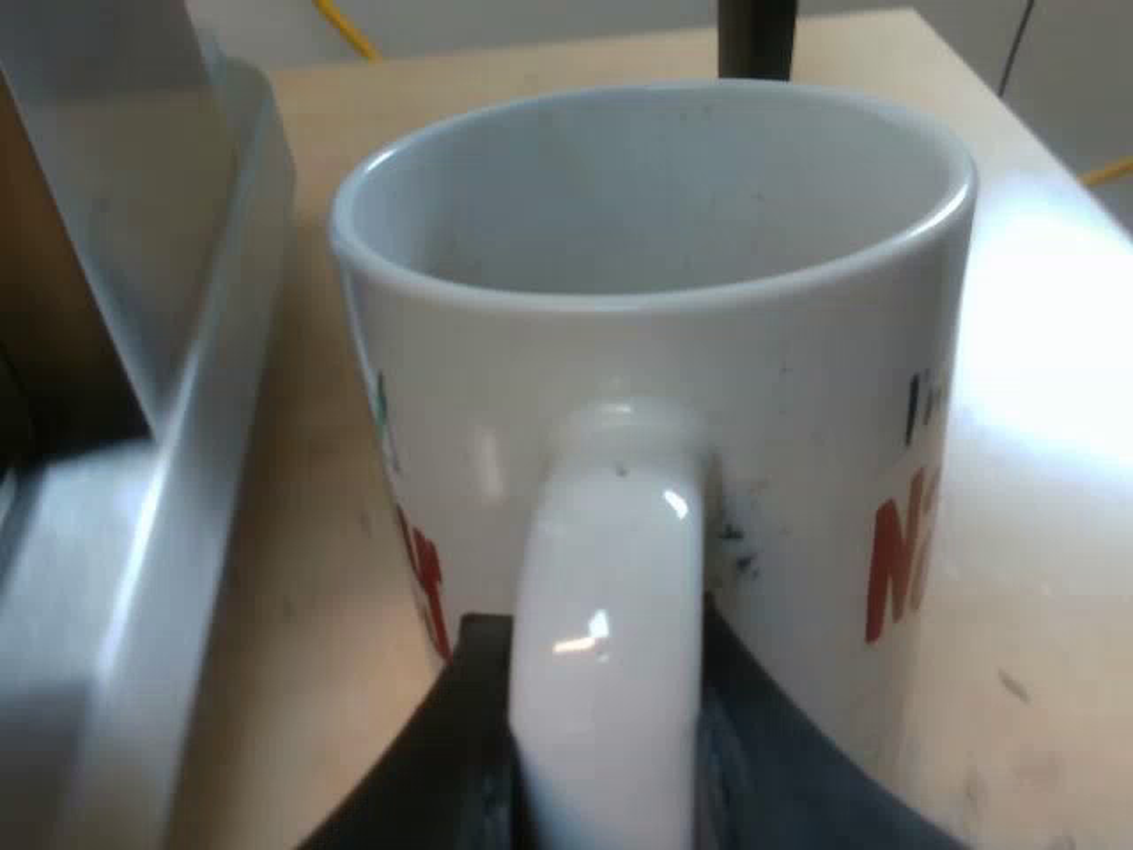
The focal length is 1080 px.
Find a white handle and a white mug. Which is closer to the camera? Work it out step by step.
White handle: pixel (604, 707), depth ≈ 8.7 cm
White mug: pixel (650, 310), depth ≈ 11.4 cm
Compare the depths: 8.7 < 11.4
Closer to the camera: white handle
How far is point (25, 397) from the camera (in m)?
0.20
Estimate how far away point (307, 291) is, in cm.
33.6
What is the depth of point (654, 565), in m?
0.10
